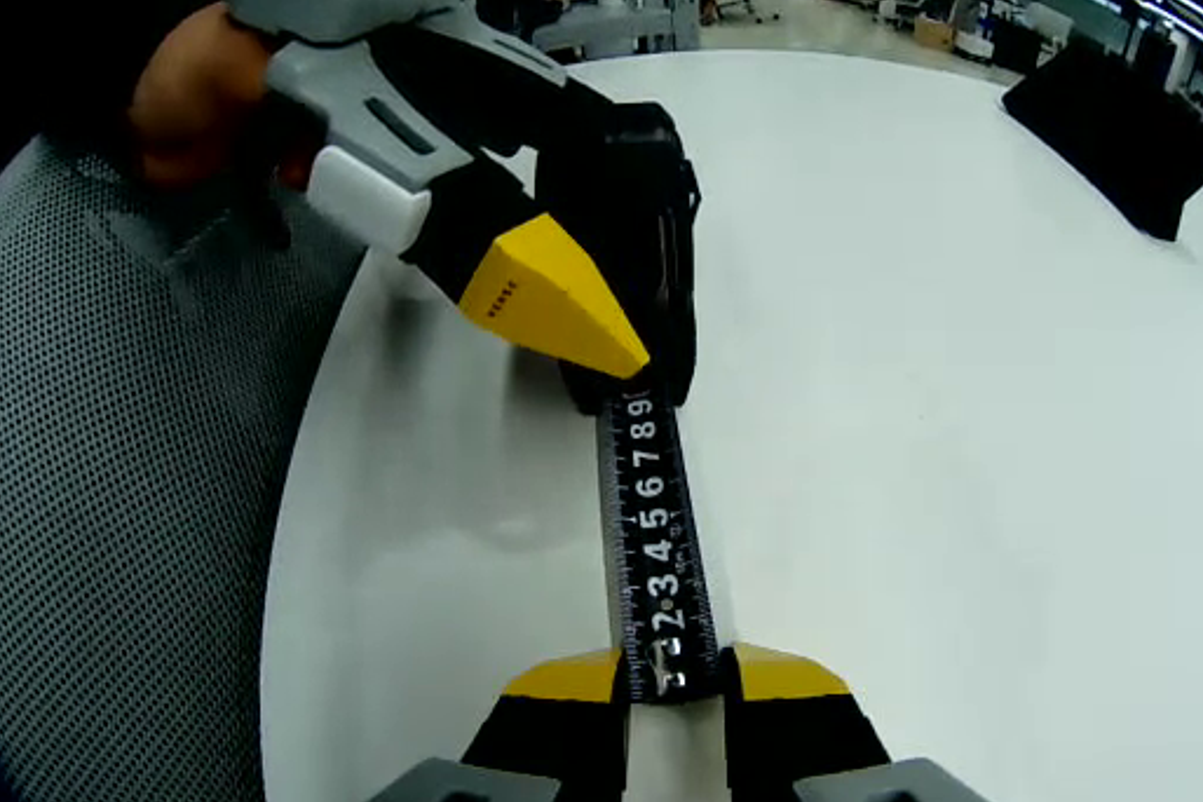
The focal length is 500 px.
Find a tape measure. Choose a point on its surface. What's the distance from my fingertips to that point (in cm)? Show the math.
Where the fingertips would meet: at (676, 643), depth ≈ 12.5 cm
Tape measure: at (655, 568), depth ≈ 12.7 cm
Ahead = object depth - fingertip depth = 12.7 - 12.5 = 0.2 cm
Right of the fingertips ≈ -0.6 cm
Down from the fingertips ≈ -2.1 cm
Total distance = sqrt(ahead^2 + right^2 + down^2) = sqrt(0.2^2 + (-0.6)^2 + (-2.1)^2) = 2.2 cm
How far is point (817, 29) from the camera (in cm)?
287.6
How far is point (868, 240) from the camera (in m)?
0.221
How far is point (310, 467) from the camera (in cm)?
16.4
